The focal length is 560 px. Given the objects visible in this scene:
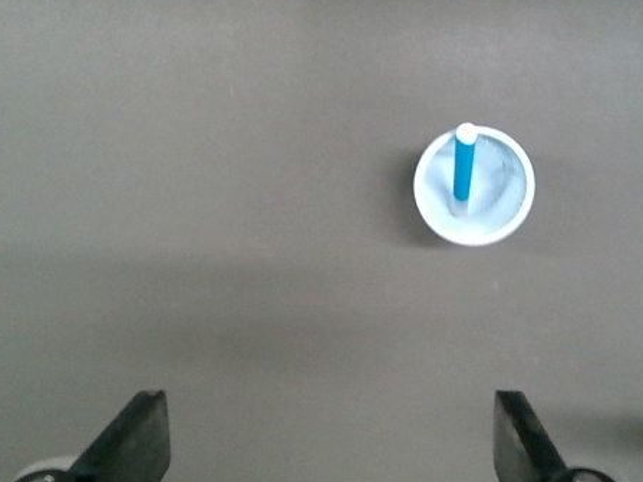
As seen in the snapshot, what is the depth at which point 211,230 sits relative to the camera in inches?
21.61

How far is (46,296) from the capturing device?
1.918ft

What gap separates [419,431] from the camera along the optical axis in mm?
566

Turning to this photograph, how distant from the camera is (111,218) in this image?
0.559 metres

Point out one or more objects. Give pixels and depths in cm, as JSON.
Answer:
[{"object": "blue cup", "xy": [508, 205], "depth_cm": 44.7}, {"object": "blue marker", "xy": [464, 172], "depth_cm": 43.1}]

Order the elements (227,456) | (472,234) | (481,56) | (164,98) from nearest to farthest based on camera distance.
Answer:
1. (472,234)
2. (481,56)
3. (164,98)
4. (227,456)

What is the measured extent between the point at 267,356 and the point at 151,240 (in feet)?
0.536

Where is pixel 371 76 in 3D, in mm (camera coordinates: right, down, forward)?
(46, -151, 501)

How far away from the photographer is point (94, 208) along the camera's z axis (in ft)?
1.835

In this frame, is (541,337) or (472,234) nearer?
(472,234)

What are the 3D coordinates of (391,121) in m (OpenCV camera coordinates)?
(0.065, -0.111, 0.507)

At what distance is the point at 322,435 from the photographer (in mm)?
580

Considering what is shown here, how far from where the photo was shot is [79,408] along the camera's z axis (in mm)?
607

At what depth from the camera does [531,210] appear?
1.664 ft

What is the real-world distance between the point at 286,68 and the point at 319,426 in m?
0.358

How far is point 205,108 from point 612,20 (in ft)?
1.236

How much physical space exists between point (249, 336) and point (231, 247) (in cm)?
9.2

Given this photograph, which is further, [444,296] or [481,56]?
[444,296]
